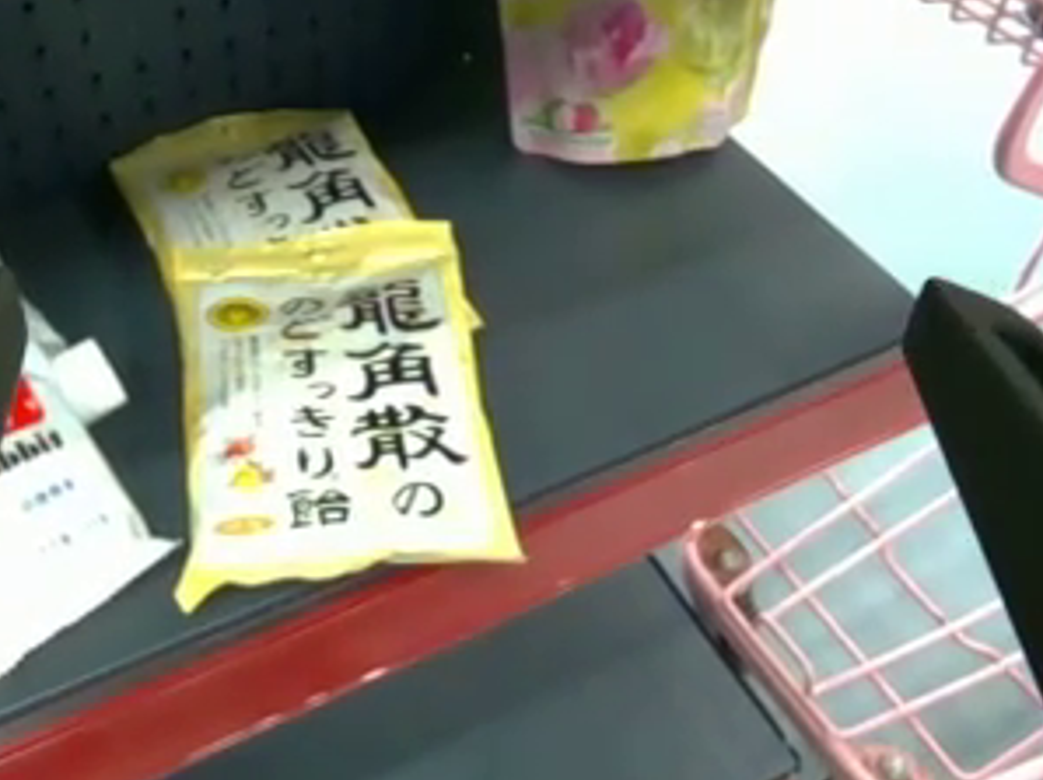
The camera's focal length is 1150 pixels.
The width of the yellow candy packet at [344, 484] is 12 centimeters.
The depth at the yellow candy packet at [344, 484] is 45 centimeters.
